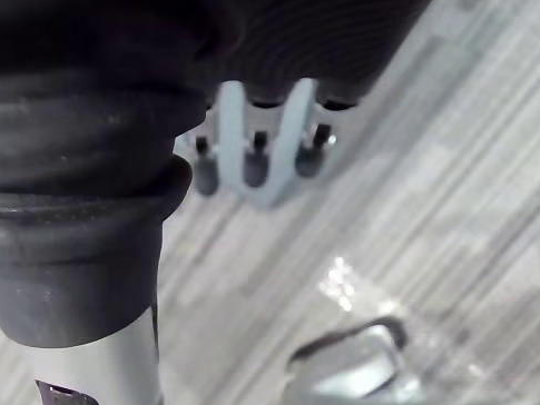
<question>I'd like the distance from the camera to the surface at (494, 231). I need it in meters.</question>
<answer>0.505 m.</answer>
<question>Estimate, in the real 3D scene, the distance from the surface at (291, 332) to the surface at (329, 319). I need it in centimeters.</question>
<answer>6.9 cm.</answer>
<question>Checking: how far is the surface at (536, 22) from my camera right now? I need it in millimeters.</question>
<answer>533 mm.</answer>
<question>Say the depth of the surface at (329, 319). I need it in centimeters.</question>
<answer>55.1 cm.</answer>
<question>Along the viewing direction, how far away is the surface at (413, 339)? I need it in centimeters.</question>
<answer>51.1 cm.</answer>
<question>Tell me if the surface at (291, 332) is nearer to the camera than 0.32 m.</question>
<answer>Nope.</answer>
